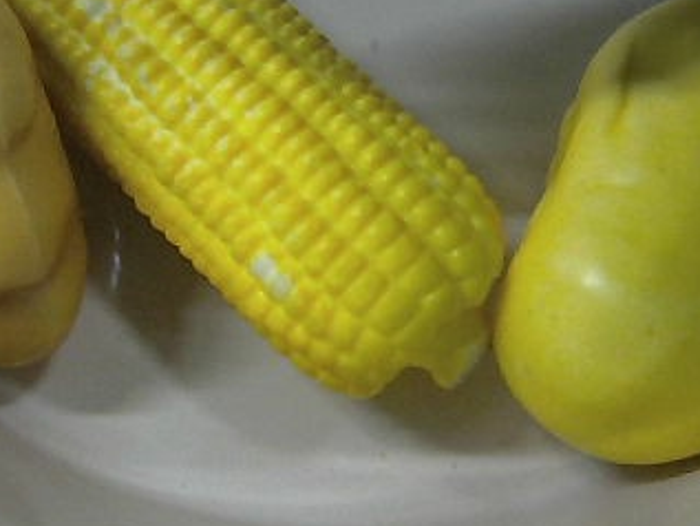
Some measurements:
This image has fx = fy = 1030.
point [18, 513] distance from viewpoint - 17.8 cm
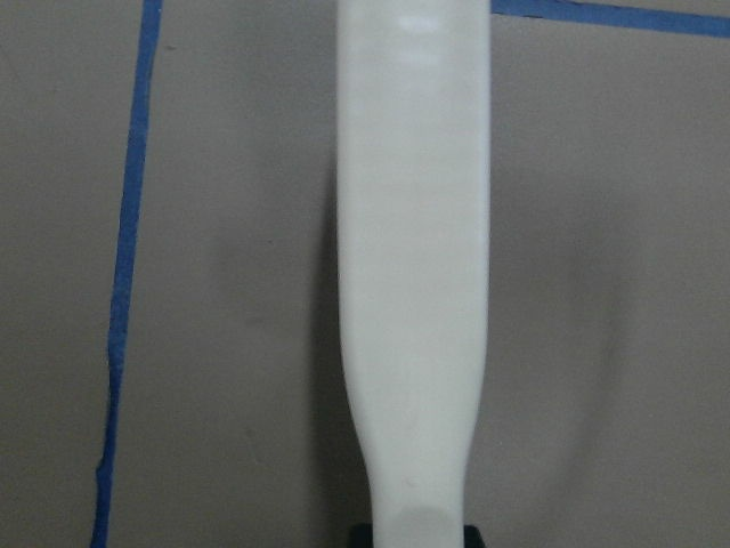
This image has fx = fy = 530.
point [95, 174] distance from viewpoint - 27.5 cm
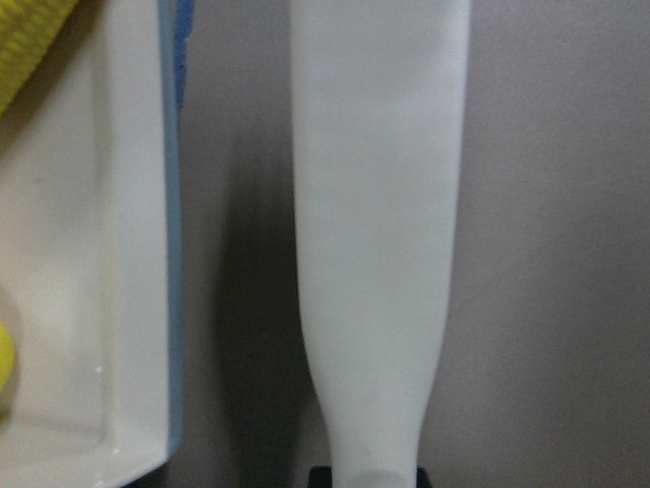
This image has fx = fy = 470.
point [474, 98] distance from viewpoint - 24.8 cm
